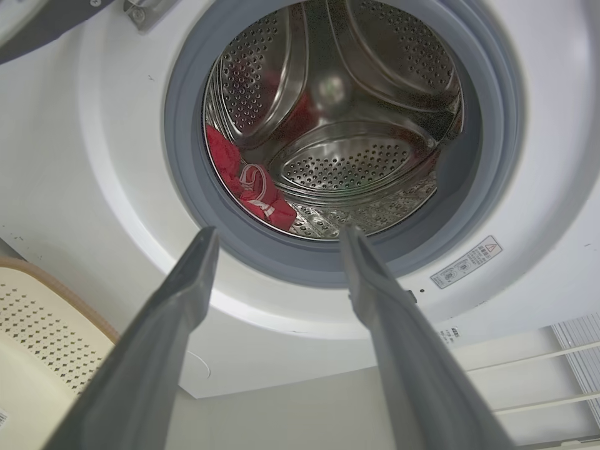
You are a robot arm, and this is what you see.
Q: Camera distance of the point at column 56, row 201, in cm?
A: 35.9 centimetres
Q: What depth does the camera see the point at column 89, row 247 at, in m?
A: 0.395 metres
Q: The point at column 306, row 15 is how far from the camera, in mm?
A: 556 millimetres
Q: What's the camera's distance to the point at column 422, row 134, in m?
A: 0.666 metres
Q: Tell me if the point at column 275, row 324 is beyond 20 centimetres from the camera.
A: Yep
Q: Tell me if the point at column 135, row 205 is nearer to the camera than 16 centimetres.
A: Nope
